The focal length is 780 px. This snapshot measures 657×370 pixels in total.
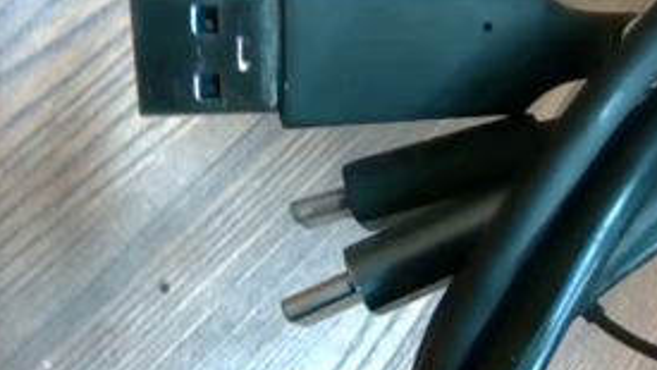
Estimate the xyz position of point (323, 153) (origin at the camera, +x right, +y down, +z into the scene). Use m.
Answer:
(-0.001, -0.013, 0.319)

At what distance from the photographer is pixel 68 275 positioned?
0.288 meters

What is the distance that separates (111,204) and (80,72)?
4.7 centimetres

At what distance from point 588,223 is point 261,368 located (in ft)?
0.869

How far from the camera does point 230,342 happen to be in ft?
1.041

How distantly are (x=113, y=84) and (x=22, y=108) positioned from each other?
30 mm

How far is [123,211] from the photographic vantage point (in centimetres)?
29.2

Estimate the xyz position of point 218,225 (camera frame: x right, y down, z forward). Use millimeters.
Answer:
(-41, 16, 307)

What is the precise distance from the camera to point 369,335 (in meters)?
0.342

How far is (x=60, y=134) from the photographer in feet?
0.915

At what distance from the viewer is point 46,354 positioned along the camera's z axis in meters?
0.290

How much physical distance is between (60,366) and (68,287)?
0.096ft

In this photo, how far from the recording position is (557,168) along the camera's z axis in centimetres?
7.6

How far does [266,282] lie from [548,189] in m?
0.250

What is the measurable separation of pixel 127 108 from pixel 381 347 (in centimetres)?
14.9

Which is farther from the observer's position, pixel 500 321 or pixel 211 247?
pixel 211 247

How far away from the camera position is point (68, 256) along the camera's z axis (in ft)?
0.942

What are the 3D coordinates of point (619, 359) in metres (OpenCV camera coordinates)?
(0.160, 0.096, 0.409)

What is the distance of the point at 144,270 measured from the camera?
299 millimetres
